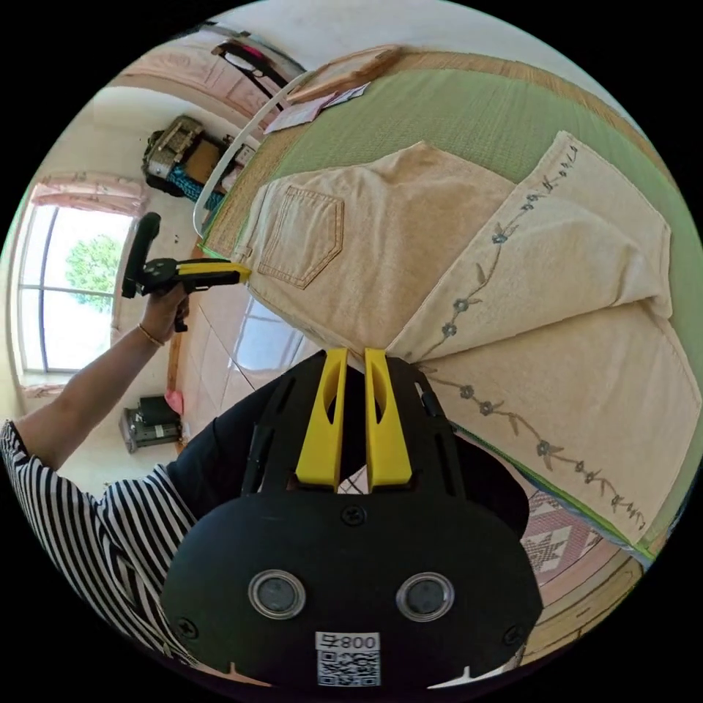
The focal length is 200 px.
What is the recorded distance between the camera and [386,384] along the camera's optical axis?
0.093m

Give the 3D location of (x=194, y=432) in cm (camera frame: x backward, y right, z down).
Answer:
(-219.3, -222.9, 103.9)

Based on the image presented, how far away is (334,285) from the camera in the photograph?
0.684ft

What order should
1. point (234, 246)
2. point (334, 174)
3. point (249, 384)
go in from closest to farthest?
point (334, 174)
point (234, 246)
point (249, 384)

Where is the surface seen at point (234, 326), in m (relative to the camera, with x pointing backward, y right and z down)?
(-1.525, -1.011, -0.258)

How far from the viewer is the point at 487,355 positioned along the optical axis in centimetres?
14.2

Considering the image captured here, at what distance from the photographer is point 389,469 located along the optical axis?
6.1 centimetres

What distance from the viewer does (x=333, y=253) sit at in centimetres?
21.0

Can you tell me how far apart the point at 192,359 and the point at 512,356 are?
298.5 centimetres

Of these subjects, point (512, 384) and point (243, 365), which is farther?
point (243, 365)

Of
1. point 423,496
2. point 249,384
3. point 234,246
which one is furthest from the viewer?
point 249,384

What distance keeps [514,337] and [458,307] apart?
0.172 feet

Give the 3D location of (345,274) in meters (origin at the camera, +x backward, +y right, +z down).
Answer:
(-0.202, -0.011, -0.086)

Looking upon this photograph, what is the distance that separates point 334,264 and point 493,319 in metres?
0.167

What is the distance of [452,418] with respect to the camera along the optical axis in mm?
150

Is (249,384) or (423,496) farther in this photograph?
(249,384)

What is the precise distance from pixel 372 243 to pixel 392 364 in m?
0.144

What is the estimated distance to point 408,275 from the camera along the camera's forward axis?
6.84 inches

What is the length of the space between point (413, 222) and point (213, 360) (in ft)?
7.124

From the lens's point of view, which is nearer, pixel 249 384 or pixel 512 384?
pixel 512 384

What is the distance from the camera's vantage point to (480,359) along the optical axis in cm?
14.4

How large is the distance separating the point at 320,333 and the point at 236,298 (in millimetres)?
1723

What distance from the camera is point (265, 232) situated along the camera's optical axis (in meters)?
0.280
